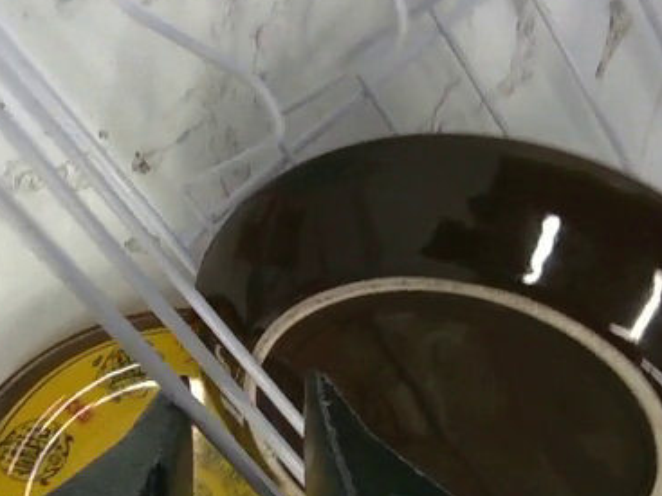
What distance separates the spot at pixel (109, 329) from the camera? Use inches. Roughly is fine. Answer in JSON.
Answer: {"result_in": 8}
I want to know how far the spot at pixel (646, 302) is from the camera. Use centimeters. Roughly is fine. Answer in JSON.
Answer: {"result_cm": 15}
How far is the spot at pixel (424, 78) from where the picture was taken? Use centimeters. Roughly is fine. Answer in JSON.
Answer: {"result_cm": 24}
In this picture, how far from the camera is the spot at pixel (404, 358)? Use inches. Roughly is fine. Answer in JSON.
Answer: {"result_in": 7}
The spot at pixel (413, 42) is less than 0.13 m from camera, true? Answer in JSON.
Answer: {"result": false}
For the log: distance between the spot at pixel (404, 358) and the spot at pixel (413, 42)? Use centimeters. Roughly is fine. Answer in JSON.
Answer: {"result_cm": 12}
